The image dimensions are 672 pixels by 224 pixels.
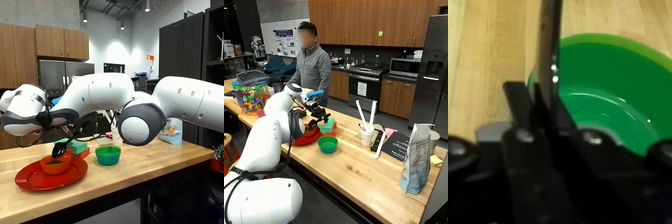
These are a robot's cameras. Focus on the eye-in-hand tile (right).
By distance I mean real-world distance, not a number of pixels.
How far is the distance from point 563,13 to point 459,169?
0.337 m

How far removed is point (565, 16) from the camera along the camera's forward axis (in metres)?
0.432

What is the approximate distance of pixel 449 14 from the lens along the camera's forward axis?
0.388 metres

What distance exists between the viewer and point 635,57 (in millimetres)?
343

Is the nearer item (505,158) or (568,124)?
(505,158)

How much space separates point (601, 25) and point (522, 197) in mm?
357

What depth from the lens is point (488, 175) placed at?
0.396 feet

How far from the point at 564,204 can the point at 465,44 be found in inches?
11.64

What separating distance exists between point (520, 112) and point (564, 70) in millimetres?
195

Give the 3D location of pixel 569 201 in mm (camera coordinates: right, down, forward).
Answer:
(1, 17, 99)

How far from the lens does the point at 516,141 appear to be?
0.126 metres

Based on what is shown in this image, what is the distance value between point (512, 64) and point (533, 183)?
0.929ft

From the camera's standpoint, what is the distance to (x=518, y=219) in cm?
9.1

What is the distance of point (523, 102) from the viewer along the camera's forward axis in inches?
5.99

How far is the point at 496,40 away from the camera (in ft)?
1.274

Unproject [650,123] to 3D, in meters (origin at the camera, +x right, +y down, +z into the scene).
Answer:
(0.060, 0.007, 0.356)

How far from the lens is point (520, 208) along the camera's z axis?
93 mm

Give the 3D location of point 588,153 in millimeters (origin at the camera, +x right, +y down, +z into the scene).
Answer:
(7, 10, 127)

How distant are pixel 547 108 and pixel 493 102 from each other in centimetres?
20.4
